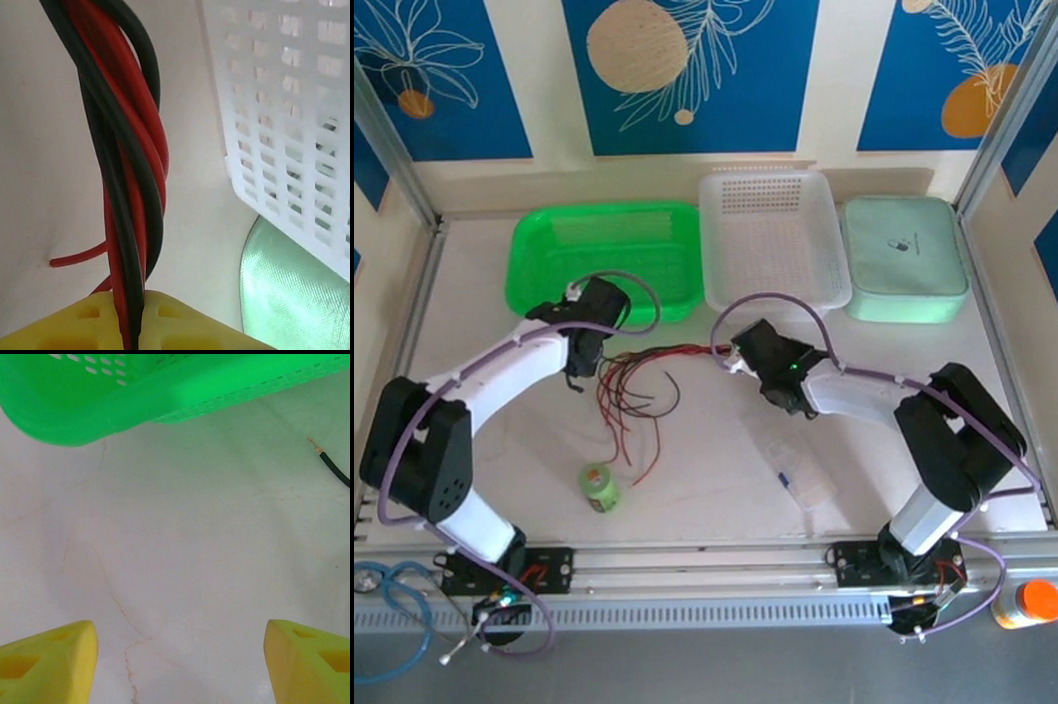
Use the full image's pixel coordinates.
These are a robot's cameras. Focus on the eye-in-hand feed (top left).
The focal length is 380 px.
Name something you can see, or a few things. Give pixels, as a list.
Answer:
- cables (121, 138)

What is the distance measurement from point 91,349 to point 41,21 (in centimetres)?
8.9

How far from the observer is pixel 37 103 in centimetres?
11.4

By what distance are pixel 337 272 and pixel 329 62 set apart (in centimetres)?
9.4

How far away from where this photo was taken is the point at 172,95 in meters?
0.163

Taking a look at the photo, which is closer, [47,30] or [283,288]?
[47,30]

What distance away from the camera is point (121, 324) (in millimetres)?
76

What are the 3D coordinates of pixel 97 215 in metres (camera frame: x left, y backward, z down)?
(0.031, -0.149, 0.016)

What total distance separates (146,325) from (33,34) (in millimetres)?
85

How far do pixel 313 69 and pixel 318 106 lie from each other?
0.013 m

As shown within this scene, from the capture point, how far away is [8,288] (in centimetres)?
12.4

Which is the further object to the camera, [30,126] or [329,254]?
[329,254]

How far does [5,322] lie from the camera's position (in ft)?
0.418

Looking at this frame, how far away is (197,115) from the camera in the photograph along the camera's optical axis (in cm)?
18.1

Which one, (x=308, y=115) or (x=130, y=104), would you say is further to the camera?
(x=308, y=115)

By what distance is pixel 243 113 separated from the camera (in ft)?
0.560

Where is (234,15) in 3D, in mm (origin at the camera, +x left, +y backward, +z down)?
(-21, -141, -57)

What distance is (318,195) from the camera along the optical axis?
155 millimetres
